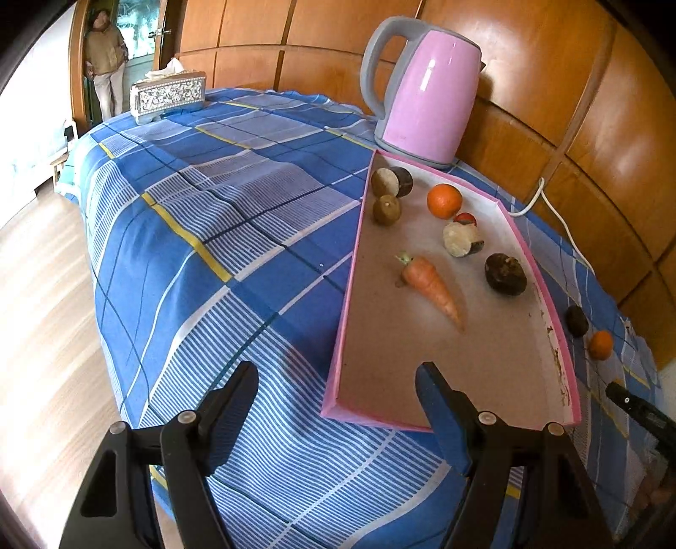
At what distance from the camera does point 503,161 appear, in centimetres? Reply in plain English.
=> Roughly 41.8 centimeters.
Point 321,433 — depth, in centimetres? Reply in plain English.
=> Somewhere near 12.4 centimeters.
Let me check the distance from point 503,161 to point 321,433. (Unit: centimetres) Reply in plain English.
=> It comes to 59.0 centimeters.
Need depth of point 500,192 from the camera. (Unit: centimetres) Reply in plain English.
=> 40.7 centimeters.
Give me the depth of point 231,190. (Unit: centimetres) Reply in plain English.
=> About 21.3 centimeters.
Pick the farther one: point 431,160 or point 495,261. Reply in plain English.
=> It's point 431,160.
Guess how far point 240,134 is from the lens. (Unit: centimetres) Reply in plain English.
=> Point 240,134 sits about 32.9 centimeters away.
